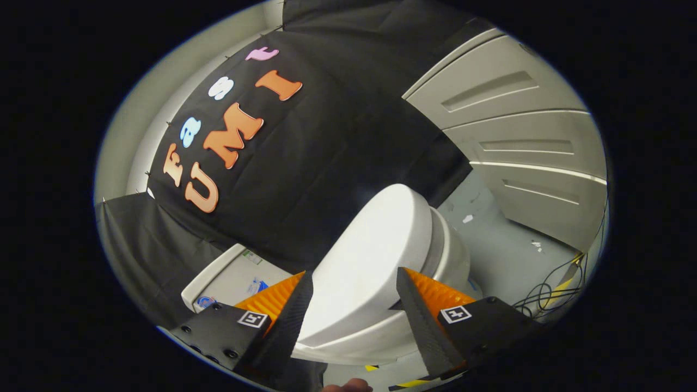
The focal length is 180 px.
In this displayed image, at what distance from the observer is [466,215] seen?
83.5cm

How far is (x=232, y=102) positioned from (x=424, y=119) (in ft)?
4.564

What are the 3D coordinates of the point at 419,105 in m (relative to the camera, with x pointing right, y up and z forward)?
(0.172, 0.281, 0.370)

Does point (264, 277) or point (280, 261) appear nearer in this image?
point (264, 277)

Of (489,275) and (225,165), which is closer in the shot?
(489,275)

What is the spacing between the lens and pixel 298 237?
119.9cm

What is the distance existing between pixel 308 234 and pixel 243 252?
2.195 ft

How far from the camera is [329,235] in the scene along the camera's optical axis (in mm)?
1212

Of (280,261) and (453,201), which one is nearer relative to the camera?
(453,201)

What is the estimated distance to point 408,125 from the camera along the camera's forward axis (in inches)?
40.56

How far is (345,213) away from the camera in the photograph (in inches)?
46.00

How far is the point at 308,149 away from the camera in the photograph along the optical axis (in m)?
1.018

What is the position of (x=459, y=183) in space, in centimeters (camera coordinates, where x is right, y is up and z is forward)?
(77.4, 13.5, 111.2)

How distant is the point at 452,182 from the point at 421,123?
0.528 m

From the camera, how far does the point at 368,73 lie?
0.898 m

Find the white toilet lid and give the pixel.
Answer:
(375, 256)

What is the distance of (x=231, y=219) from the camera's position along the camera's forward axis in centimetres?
108.8

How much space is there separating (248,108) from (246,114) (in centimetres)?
6.0
